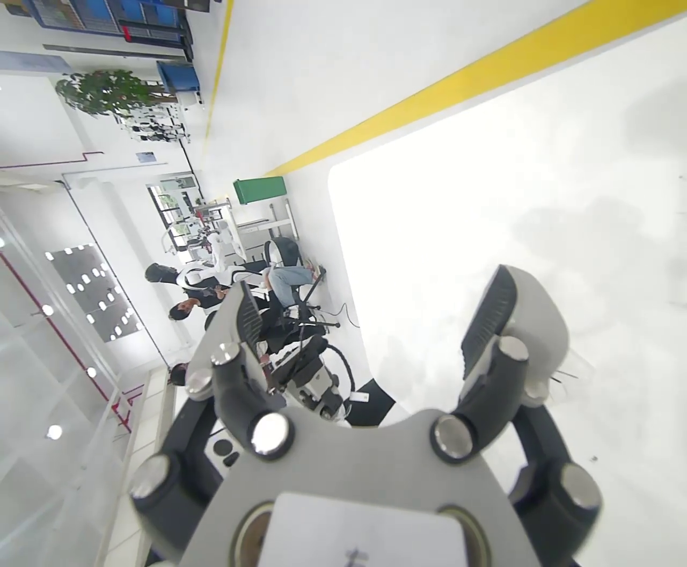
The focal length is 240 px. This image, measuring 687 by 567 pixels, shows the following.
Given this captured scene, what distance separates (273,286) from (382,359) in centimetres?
215.0

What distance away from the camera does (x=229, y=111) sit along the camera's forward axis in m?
3.338

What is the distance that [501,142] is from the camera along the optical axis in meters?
0.231

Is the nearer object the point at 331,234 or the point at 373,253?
the point at 373,253

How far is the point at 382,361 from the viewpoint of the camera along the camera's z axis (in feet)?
1.975

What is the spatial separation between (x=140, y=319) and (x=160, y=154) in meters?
3.703

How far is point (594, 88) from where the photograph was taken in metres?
0.172

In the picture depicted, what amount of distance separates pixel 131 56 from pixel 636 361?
18.819 ft

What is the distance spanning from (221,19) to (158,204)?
4.458m

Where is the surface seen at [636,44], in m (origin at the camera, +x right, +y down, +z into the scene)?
(0.174, -0.141, 0.150)

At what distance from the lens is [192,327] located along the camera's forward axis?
18.970ft

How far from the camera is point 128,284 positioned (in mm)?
5269

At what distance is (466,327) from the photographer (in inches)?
13.56

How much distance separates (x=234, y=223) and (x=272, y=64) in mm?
1481

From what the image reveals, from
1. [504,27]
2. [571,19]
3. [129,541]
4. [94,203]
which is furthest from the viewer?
[94,203]

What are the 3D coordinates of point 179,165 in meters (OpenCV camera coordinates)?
(-4.221, -2.274, 5.463)

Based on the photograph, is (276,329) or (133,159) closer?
(276,329)

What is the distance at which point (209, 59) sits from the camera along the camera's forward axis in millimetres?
3218

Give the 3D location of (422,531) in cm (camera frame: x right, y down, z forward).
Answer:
(1.1, 4.9, 4.4)

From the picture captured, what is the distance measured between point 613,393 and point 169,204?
23.699 feet

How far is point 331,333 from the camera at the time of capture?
3002mm

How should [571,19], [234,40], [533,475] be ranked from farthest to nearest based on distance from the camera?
1. [234,40]
2. [571,19]
3. [533,475]

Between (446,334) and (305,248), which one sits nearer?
(446,334)
